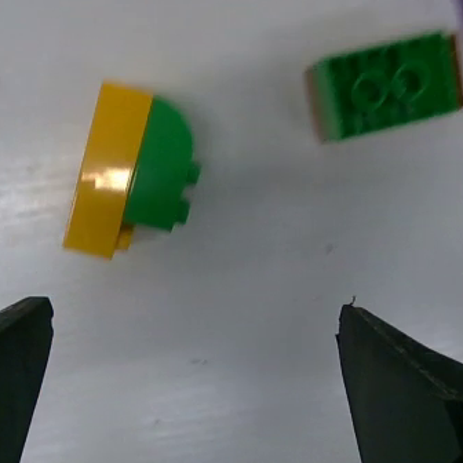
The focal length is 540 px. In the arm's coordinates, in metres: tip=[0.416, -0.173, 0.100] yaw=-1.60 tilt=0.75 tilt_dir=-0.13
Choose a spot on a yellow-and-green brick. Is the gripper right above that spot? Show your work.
Yellow-and-green brick: at (128, 174)
Where the gripper would land: (180, 264)
Error right in the picture ≈ -0.020 m
Error up in the picture ≈ 0.038 m
Picture right, in the arm's axes = (cos(yaw), sin(yaw)) = (cos(-1.60), sin(-1.60)) = (-0.029, -1.000)
Picture up, in the arm's axes = (-sin(yaw), cos(yaw)) = (1.000, -0.029)
Move = error right × picture right + error up × picture up = -0.020 × (-0.029, -1.000) + 0.038 × (1.000, -0.029) = (0.039, 0.019) m
Goal = tip + move = (0.416, -0.173) + (0.039, 0.019) = (0.455, -0.154) m
Length of the move = √(0.039² + 0.019²) = 0.043 m
Lined up (within 0.02 m)? 0.043 ≥ 0.02, so no
